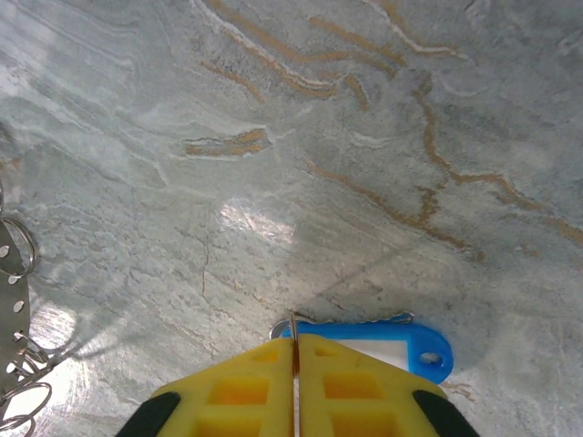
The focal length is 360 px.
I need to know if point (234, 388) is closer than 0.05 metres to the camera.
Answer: Nope
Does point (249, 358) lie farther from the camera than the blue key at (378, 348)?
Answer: Nope
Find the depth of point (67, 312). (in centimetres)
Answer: It's roughly 13.5 centimetres from the lens.
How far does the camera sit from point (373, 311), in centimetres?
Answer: Roughly 9.7 centimetres from the viewpoint.
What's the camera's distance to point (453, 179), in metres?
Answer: 0.080 metres from the camera.
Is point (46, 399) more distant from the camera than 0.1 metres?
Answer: Yep
